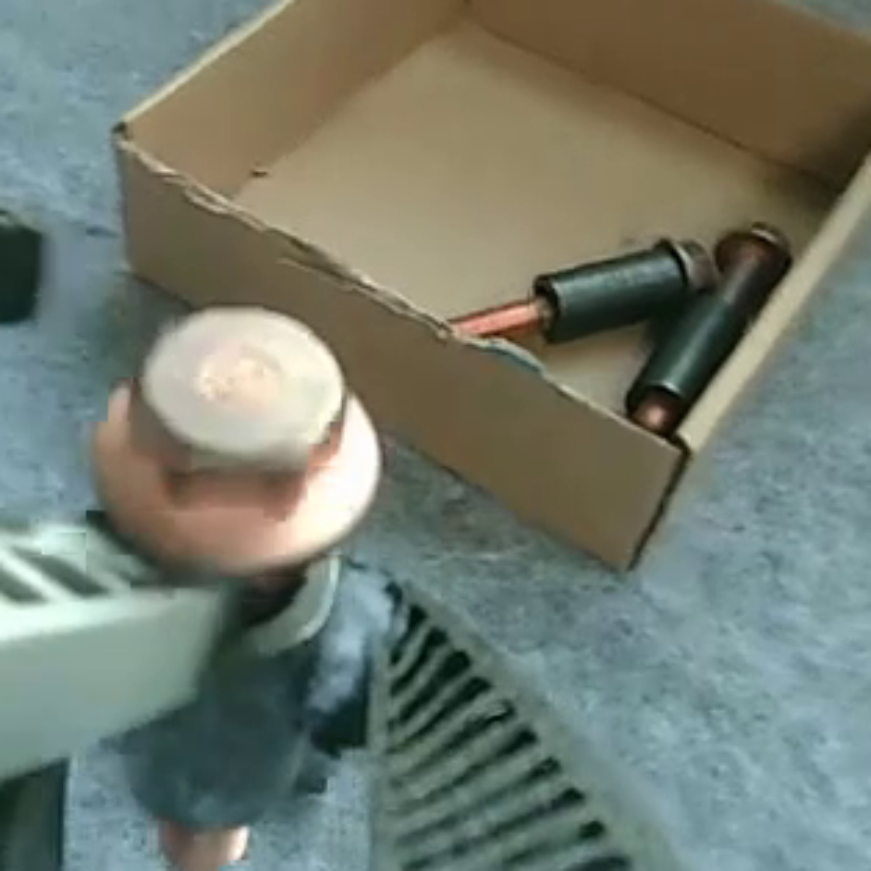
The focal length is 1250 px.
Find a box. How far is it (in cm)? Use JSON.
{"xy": [500, 95], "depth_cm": 39.4}
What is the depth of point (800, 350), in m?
0.327
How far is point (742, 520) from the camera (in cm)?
29.1
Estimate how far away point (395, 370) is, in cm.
27.7
